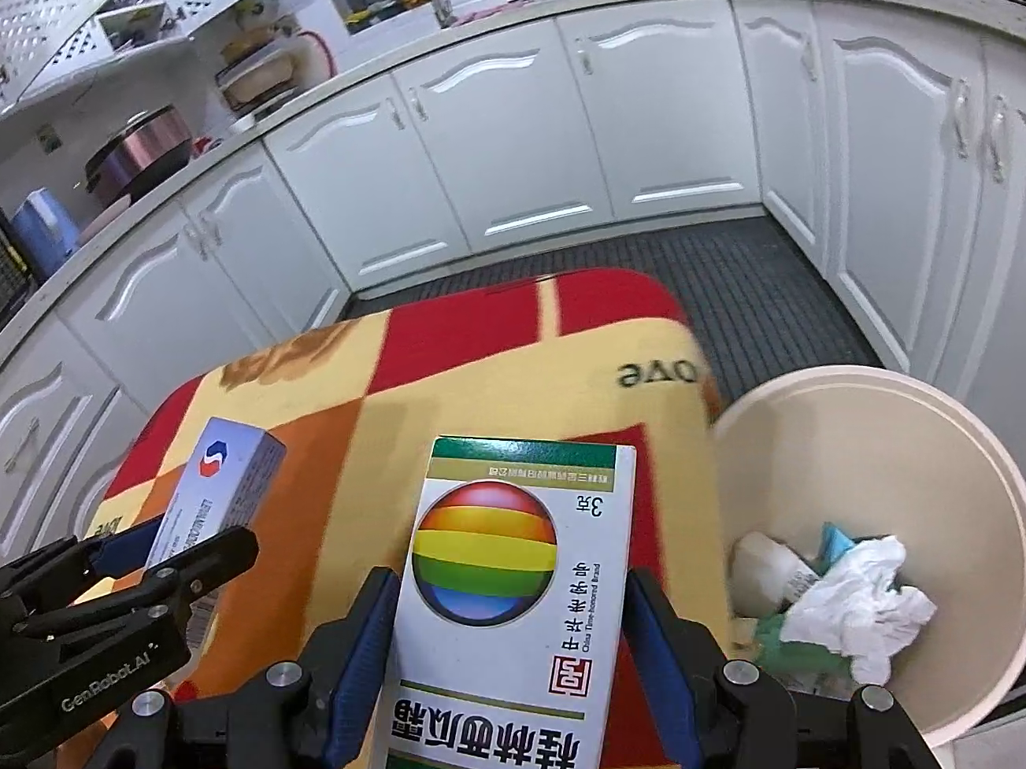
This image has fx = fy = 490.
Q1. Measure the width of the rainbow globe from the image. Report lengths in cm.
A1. approximately 3.3 cm

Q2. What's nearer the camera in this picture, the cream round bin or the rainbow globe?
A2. the rainbow globe

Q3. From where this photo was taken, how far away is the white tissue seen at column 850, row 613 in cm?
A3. approximately 32.0 cm

